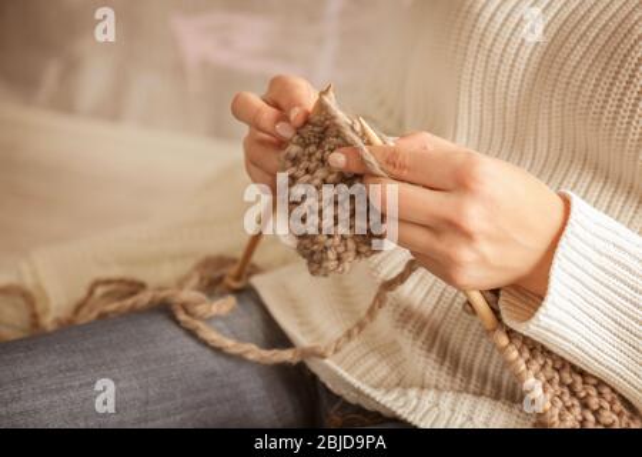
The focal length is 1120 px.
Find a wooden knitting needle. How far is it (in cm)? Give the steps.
Position in the image: (470, 294)
Endpoints: (358, 117), (492, 329)
Apparent span = √((492 − 358)² + (329 − 117)²) = 251 px
Real span ≈ 15.5 cm
Depth = focal length × real span / apparent span = 1120 × 15.5 / 251 = 69.2 cm
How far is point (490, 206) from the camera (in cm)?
65.5
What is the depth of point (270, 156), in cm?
76.4
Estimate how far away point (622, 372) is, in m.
0.709
